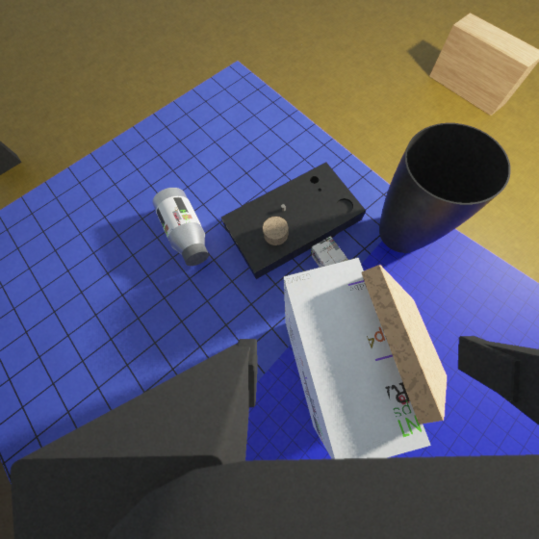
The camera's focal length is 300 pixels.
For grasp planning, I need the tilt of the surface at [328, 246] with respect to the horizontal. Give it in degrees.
0

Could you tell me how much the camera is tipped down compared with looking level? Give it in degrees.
69

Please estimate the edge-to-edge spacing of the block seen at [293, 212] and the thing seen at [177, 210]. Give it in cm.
2.7

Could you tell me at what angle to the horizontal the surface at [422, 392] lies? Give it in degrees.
28

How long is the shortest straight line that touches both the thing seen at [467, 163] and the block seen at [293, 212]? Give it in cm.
1.9

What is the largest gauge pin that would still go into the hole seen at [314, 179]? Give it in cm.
1.2

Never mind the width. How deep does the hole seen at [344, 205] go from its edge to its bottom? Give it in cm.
0.3

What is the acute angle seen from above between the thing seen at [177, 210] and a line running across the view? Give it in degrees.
62

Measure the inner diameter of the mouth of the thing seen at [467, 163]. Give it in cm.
8.5

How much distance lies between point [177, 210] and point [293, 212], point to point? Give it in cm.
14.3

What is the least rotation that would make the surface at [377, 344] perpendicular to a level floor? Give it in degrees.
90

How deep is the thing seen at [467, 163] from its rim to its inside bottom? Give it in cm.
12.8

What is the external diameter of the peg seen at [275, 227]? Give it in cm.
3.0

